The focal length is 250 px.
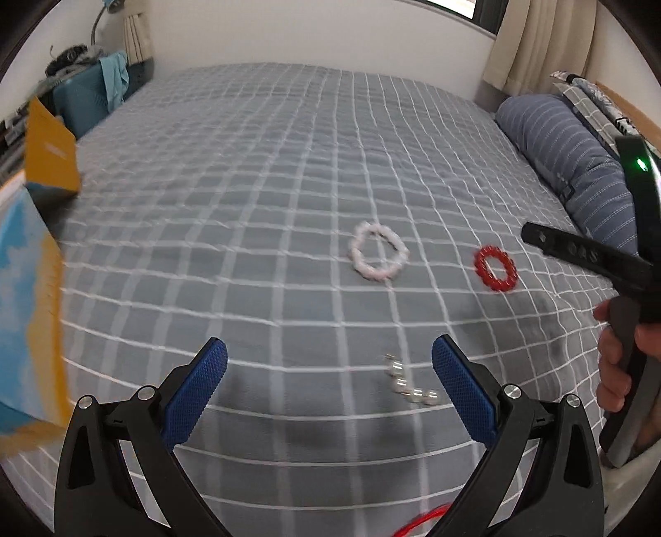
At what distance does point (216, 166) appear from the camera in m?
0.34

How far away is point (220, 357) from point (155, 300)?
13.3cm

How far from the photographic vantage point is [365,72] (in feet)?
2.53

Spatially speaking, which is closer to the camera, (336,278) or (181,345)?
(181,345)

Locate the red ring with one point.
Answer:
[495, 269]

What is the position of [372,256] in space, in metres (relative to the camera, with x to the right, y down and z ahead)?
(0.044, -0.015, 0.253)

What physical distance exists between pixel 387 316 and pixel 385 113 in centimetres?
63.0

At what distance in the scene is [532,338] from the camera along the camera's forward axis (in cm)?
20.8

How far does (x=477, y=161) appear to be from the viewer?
0.51 meters

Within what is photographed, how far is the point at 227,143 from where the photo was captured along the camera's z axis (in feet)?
1.30

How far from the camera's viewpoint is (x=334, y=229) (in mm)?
274

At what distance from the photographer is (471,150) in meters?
0.55

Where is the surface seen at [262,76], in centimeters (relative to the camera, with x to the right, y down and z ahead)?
(-22.3, -65.3, 64.6)

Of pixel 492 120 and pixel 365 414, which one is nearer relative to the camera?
pixel 365 414

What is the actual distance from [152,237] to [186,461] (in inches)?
8.88

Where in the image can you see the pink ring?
(378,257)

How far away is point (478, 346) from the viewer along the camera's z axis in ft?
0.65

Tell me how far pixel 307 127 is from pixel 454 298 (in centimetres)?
44.3

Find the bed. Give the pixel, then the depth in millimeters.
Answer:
[265, 198], 293 millimeters

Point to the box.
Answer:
(37,298)
